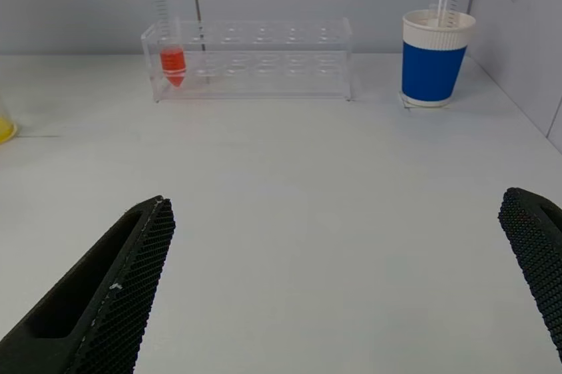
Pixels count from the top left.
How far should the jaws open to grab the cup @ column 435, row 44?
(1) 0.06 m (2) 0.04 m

1

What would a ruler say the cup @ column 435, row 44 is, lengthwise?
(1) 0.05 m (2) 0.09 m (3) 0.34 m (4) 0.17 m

2

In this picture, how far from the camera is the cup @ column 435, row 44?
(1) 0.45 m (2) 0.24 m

1

